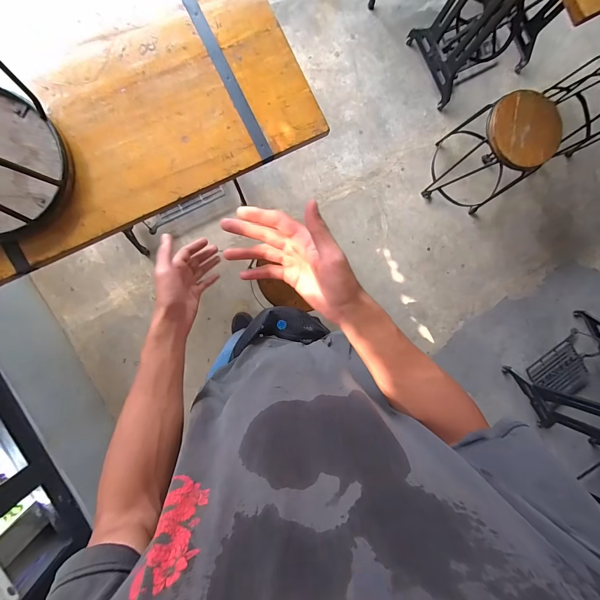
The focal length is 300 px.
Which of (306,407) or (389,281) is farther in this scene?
(389,281)

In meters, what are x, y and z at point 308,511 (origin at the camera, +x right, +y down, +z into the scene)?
(0.006, 0.157, 0.219)

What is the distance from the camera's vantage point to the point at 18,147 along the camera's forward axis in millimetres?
576

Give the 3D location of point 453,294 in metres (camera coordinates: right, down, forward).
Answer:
(0.791, -0.029, 1.522)

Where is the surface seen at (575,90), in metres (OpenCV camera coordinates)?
(1.279, -0.973, 1.373)

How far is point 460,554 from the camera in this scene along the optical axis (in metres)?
0.176

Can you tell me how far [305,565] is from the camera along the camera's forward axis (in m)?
0.184

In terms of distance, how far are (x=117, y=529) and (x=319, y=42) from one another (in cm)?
182.2

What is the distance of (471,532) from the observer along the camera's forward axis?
18.7 cm

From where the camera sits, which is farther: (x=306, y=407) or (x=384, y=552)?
(x=306, y=407)

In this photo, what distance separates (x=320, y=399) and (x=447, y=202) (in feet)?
4.779

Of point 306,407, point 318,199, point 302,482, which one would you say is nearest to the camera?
point 302,482

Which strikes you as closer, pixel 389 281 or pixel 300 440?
pixel 300 440

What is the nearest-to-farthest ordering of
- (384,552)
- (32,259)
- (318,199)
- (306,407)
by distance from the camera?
(384,552)
(306,407)
(32,259)
(318,199)

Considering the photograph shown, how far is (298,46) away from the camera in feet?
4.479

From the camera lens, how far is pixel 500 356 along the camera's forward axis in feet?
5.046

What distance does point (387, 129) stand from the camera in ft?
4.785

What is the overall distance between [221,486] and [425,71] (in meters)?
1.873

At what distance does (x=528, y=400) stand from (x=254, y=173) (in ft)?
5.716

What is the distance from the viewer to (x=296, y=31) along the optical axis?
4.469 ft

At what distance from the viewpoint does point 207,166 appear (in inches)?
25.69

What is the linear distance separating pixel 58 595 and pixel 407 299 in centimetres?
147.6

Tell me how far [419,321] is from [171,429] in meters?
1.350
